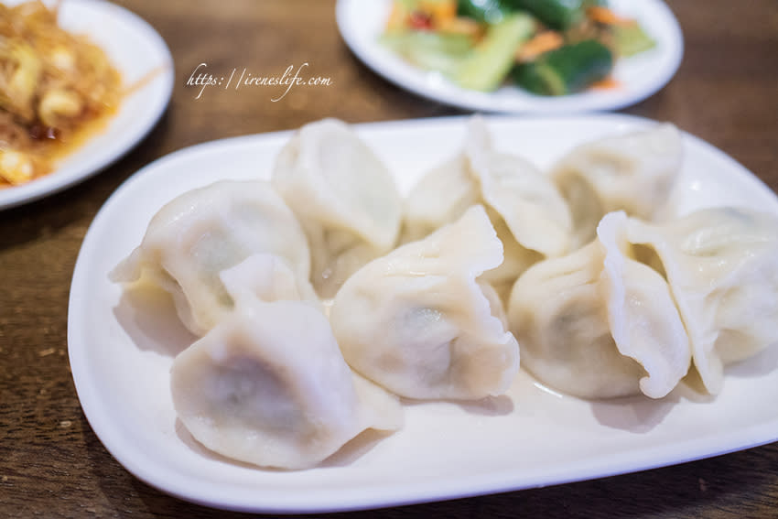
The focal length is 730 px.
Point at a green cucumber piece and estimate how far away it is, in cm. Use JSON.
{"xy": [566, 69], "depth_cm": 31.7}
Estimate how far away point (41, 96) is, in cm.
25.8
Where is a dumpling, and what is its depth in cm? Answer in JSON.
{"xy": [275, 377], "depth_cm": 18.9}
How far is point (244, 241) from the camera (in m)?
0.211
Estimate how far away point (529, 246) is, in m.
0.227
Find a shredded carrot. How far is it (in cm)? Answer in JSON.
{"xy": [539, 46], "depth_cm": 34.4}
